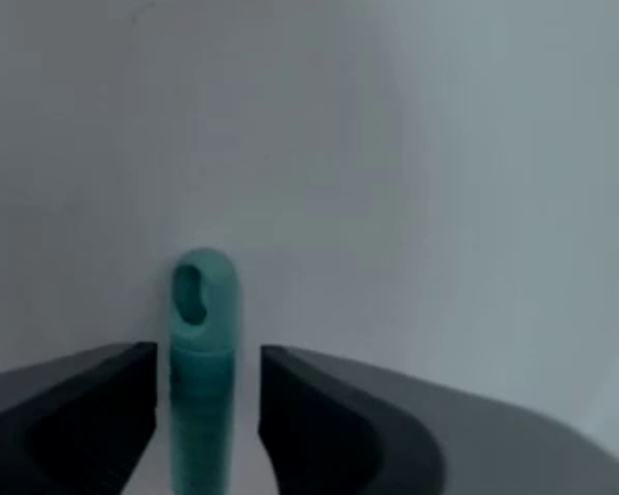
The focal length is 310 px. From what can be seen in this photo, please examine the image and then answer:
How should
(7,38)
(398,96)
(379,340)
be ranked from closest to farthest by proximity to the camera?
(7,38), (398,96), (379,340)

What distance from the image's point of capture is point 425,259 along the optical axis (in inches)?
5.85

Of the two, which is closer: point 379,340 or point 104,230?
point 104,230

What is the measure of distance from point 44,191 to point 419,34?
0.15m

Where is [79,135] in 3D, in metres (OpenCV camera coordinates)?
(-0.074, -0.035, 0.079)

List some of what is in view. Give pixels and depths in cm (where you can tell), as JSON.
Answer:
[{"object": "mop", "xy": [203, 367]}, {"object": "white wall", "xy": [210, 5], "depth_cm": 7.9}]

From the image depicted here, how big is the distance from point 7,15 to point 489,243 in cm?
23.2

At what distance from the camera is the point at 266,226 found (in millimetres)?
113

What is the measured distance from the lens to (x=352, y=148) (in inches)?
4.55

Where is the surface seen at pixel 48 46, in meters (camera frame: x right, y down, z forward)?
(-0.081, -0.064, 0.063)

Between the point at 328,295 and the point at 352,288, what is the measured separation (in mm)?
12

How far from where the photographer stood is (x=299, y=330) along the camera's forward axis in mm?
133

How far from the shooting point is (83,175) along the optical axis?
8.4 centimetres

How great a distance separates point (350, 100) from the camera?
0.11m

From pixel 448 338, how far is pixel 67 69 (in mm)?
213

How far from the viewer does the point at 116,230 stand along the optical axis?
94 millimetres

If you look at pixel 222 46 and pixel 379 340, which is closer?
pixel 222 46

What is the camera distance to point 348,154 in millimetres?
116
